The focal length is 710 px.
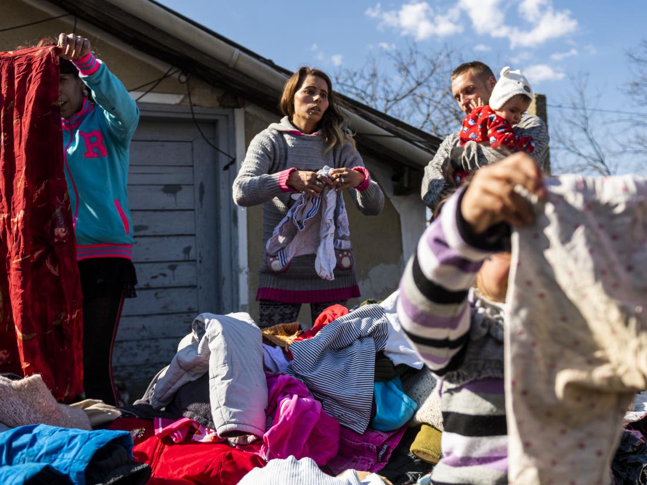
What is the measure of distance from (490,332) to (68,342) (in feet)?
6.88

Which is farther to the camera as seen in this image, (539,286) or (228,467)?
(228,467)

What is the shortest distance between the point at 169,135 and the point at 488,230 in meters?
5.15

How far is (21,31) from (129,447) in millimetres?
4532

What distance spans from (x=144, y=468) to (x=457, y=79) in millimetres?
2630

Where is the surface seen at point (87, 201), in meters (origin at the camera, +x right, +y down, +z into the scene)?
(-1.12, -0.20, 3.36)

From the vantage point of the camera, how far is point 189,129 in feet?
20.4

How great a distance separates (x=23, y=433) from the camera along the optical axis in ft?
7.65

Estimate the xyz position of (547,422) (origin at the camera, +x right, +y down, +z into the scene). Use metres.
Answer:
(0.41, 0.33, 1.28)

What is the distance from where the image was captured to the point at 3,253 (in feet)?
10.4

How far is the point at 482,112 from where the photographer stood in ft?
11.3

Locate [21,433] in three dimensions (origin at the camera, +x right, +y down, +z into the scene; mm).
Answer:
(-991, 627, 2329)

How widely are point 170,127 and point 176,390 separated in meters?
3.47

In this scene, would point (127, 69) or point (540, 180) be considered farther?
point (127, 69)

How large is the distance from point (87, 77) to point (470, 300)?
7.42 ft

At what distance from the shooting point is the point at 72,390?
306 centimetres

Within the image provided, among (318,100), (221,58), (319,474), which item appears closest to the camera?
(319,474)

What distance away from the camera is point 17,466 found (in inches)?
80.3

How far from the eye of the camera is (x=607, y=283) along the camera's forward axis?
4.02 ft

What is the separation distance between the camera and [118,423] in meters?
3.06

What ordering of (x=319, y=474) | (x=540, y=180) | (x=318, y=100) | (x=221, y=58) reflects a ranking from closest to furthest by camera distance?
(x=540, y=180), (x=319, y=474), (x=318, y=100), (x=221, y=58)

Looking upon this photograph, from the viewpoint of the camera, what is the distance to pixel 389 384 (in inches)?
126

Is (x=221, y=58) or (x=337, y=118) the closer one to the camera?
(x=337, y=118)
